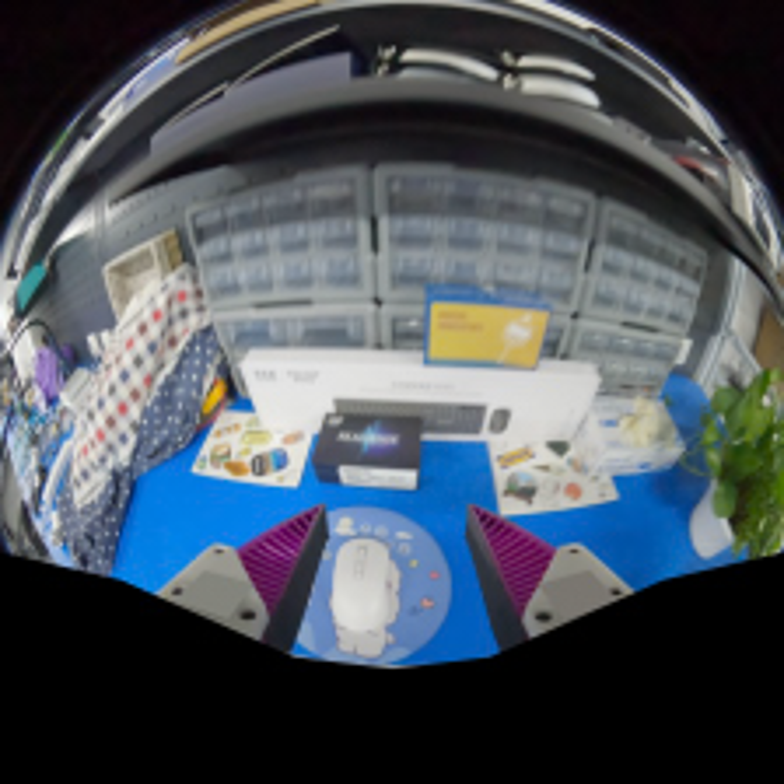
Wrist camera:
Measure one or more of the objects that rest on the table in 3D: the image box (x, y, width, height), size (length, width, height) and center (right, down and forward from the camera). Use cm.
black box: [312, 413, 112, 77], [14.0, 9.0, 5.4], [-3.1, 8.9, 42.6] cm
sticker sheet: [486, 416, 134, 98], [21.2, 12.1, 5.1], [25.3, 10.9, 39.4] cm

